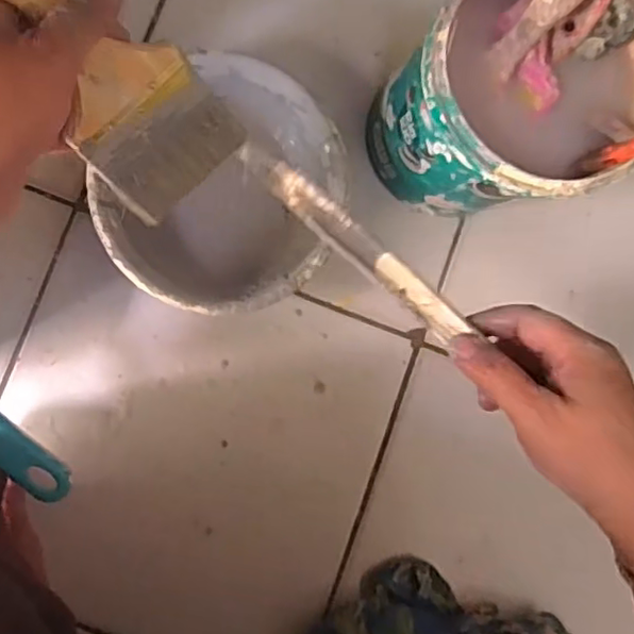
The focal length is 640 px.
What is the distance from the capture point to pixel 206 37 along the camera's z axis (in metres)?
0.536

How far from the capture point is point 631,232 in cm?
63.4

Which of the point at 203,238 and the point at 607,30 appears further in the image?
the point at 203,238

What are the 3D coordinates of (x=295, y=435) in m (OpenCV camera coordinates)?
(-0.024, 0.099, 0.557)

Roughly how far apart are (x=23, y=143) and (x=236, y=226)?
0.326 metres

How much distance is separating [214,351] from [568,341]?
0.275 meters

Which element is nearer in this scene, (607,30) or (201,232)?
(607,30)

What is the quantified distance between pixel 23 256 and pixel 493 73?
1.243ft

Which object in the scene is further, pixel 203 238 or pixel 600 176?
pixel 203 238

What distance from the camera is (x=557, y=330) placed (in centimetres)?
37.7

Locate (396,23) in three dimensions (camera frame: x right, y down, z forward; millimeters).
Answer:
(63, -258, 577)

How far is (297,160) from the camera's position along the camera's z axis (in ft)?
1.713

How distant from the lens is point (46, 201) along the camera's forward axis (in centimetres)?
50.2

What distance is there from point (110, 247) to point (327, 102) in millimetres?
236

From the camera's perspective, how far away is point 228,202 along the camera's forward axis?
0.527 metres

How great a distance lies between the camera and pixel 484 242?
60.2cm

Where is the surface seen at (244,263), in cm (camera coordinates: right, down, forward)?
(-6.6, -4.7, 54.6)

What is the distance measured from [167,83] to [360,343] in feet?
1.070

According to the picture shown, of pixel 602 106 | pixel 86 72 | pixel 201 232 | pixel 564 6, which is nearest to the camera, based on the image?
pixel 86 72

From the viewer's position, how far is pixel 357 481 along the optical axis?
0.568m

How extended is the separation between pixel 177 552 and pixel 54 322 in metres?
0.211

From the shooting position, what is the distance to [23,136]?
0.210 metres

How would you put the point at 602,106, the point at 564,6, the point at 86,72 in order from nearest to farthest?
the point at 86,72 → the point at 564,6 → the point at 602,106
